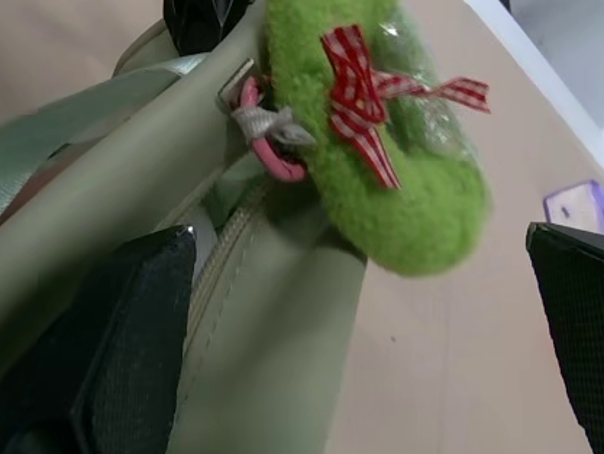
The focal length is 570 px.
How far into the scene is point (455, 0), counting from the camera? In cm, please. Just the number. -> 69.7
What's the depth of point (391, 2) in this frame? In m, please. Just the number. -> 0.123
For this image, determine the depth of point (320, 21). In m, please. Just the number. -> 0.110
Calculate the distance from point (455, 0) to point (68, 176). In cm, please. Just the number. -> 70.6
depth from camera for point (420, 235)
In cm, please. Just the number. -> 11.2
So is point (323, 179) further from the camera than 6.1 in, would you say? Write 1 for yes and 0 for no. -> 0
